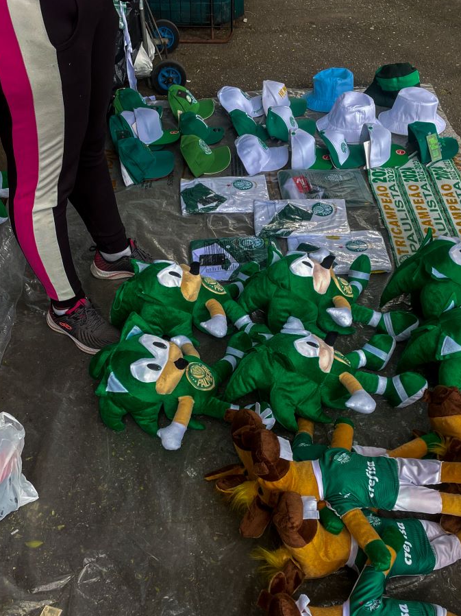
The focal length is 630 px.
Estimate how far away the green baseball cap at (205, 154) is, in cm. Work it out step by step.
Edges: (181, 155), (231, 155)
Real size ≈ 21.5 cm
Size in pixels = 231 - 181 = 50 px
Depth = focal length × real size / size in pixels = 630 × 21.5 / 50 = 270.9 cm
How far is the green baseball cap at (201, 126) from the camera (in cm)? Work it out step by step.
Edges: (178, 122), (223, 136)
Real size ≈ 21.1 cm
Size in pixels = √((223 - 178)² + (136 - 122)²) = 47 px
Depth = focal length × real size / size in pixels = 630 × 21.1 / 47 = 282.8 cm
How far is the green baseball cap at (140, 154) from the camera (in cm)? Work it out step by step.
Edges: (124, 119), (124, 182)
Real size ≈ 26.6 cm
Size in pixels = 182 - 119 = 63 px
Depth = focal length × real size / size in pixels = 630 × 26.6 / 63 = 266.0 cm
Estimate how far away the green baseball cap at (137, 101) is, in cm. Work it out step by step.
Edges: (112, 107), (162, 108)
Real size ≈ 22.3 cm
Size in pixels = √((162 - 112)² + (108 - 107)²) = 50 px
Depth = focal length × real size / size in pixels = 630 × 22.3 / 50 = 281.0 cm
